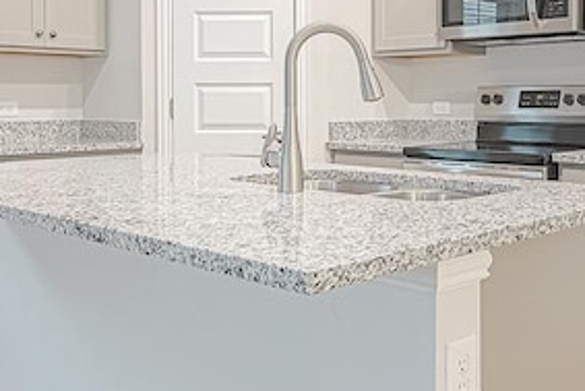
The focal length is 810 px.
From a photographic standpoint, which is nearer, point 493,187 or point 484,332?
point 484,332

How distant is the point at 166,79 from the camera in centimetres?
408

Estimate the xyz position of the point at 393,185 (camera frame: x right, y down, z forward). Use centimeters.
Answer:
(26, -3, 208)

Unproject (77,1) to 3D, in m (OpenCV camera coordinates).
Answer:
(-1.09, -1.00, 4.20)

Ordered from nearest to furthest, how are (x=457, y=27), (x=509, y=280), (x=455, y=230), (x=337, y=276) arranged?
(x=337, y=276) < (x=455, y=230) < (x=509, y=280) < (x=457, y=27)

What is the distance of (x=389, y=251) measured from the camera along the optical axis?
3.62ft

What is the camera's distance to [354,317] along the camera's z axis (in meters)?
1.43

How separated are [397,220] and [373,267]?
0.94 ft

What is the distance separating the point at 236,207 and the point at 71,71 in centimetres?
320

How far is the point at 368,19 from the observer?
4.16 metres

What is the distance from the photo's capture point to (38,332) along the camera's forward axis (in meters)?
2.38

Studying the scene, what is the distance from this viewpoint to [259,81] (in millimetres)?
4042

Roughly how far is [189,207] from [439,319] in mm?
527

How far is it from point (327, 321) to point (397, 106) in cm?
296

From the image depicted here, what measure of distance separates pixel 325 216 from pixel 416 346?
0.89 feet

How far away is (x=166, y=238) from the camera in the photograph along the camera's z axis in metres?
1.24

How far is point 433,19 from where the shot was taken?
3.86 meters

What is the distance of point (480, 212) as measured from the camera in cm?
140

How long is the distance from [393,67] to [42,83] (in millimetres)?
1849

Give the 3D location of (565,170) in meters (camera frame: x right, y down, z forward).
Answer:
(1.03, -0.09, 2.95)

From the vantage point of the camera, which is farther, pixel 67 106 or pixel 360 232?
pixel 67 106

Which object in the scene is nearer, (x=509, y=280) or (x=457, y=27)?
(x=509, y=280)

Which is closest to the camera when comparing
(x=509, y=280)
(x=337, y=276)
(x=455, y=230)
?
(x=337, y=276)
